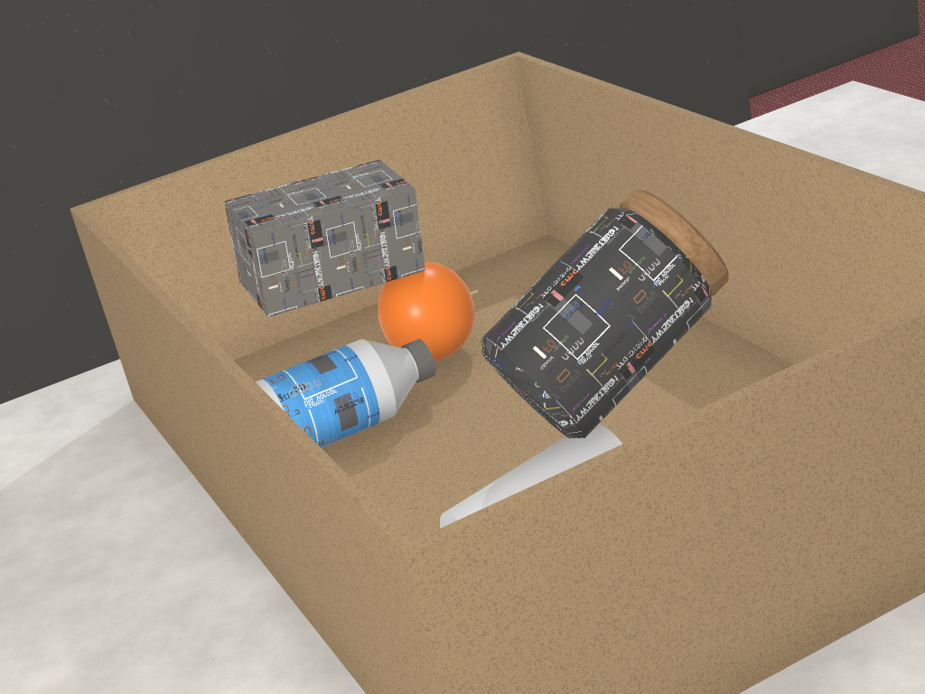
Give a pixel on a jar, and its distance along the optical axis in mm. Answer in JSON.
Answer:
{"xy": [605, 313], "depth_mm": 850}

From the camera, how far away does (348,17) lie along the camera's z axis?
5.025ft

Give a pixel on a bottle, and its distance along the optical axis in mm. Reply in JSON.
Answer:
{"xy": [349, 387], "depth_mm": 1086}

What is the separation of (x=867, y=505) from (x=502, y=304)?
51.0cm

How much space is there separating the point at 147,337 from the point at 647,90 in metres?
0.822

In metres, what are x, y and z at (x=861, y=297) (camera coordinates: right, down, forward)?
(0.256, -0.032, 0.986)

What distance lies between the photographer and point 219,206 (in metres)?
1.220

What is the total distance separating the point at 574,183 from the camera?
1.291m

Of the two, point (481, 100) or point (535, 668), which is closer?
point (535, 668)

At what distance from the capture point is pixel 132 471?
3.752 ft

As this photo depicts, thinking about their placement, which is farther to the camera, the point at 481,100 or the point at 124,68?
the point at 124,68

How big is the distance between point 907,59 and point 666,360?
119.42 inches

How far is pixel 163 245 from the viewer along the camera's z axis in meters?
1.209

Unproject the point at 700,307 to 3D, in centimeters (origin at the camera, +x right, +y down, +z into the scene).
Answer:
(13.5, -2.2, 87.3)

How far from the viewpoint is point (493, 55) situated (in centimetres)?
161.8

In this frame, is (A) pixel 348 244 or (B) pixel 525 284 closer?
(A) pixel 348 244

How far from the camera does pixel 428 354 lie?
1.125 meters

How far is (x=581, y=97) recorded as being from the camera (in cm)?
122.2

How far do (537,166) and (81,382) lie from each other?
0.432 meters
